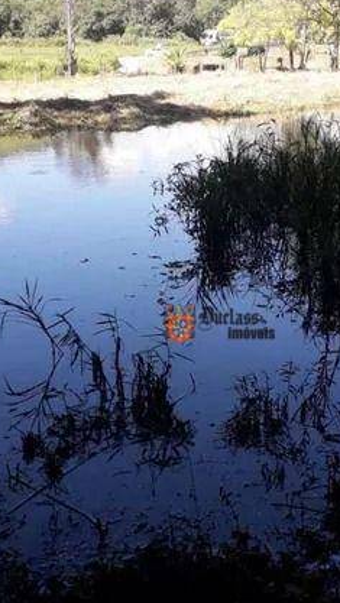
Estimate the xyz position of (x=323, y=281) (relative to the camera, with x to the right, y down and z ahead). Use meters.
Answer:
(1.09, -0.14, 5.55)

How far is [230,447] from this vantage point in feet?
11.8

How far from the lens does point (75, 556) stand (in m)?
2.83

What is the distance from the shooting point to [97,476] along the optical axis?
3.38 metres

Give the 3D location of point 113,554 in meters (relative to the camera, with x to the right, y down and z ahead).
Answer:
(-0.20, 0.91, 2.82)

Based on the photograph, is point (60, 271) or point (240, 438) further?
point (60, 271)

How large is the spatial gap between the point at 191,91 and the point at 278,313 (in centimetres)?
1801

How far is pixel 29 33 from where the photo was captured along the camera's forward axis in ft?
157

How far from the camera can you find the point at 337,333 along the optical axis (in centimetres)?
498

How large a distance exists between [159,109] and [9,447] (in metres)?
16.5

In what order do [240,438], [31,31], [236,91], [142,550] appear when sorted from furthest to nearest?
1. [31,31]
2. [236,91]
3. [240,438]
4. [142,550]

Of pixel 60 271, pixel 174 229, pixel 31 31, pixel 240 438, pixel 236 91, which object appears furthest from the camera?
pixel 31 31

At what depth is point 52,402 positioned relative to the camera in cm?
407

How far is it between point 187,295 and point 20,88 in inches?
735

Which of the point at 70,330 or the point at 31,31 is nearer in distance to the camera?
the point at 70,330

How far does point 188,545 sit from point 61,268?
4.08 meters

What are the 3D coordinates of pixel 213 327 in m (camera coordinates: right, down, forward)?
(0.29, 0.17, 5.20)

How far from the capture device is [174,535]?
115 inches

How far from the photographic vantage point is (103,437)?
371 centimetres

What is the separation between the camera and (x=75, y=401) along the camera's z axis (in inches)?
161

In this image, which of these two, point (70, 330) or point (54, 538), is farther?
point (70, 330)

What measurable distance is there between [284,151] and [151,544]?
20.5ft

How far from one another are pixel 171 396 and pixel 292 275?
2.38 meters
